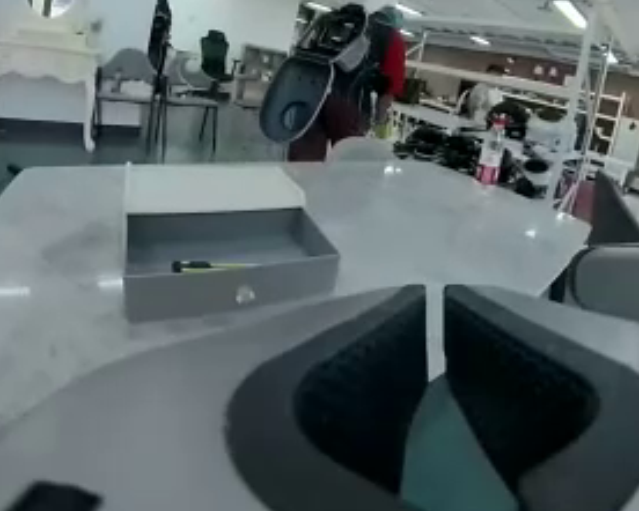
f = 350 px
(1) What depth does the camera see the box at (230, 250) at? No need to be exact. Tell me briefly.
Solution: 52 cm or so.
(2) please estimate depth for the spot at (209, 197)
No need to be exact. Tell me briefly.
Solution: Looks like 50 cm.
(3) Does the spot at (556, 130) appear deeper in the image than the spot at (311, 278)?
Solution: yes
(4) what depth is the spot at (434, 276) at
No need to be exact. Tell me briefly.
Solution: 52 cm, roughly.
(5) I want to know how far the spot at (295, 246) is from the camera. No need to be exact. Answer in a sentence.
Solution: The camera is 55 cm from the spot at (295, 246).
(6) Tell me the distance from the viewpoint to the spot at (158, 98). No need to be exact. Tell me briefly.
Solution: About 285 cm.
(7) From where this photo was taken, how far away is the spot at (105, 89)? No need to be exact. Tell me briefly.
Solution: Estimated at 260 cm.
